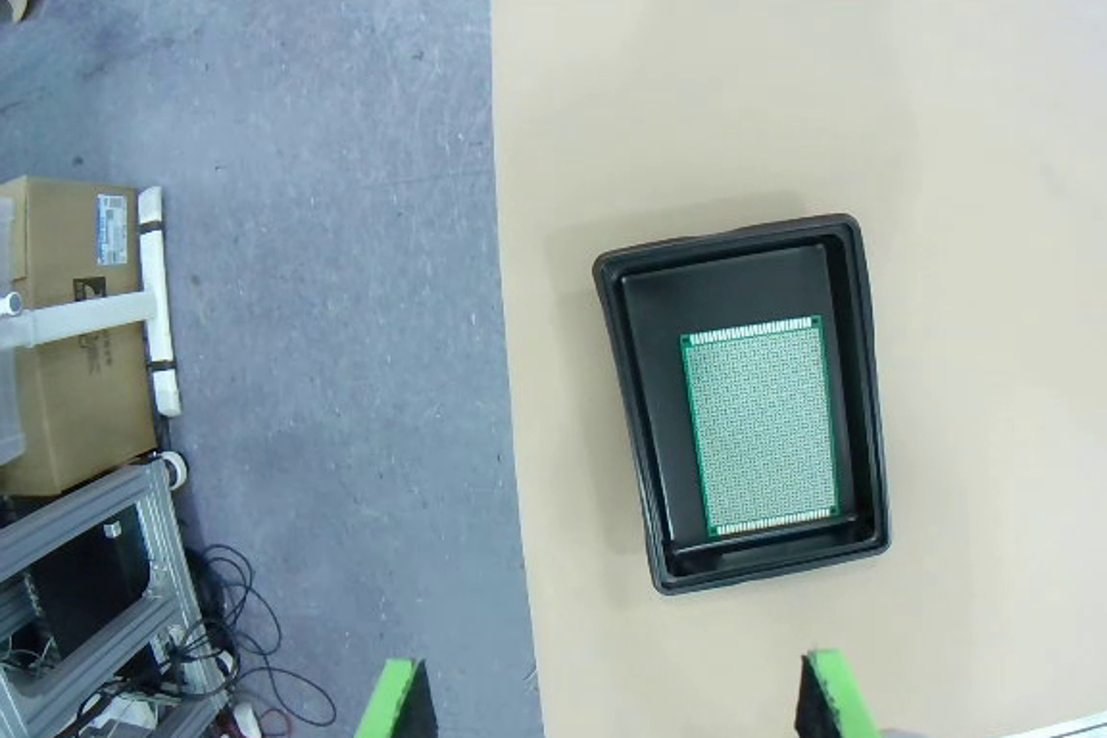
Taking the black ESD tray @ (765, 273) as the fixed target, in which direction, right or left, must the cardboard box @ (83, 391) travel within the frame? right
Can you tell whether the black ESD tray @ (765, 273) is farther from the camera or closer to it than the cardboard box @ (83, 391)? closer
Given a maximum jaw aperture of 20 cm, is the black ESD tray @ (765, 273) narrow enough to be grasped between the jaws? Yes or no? Yes
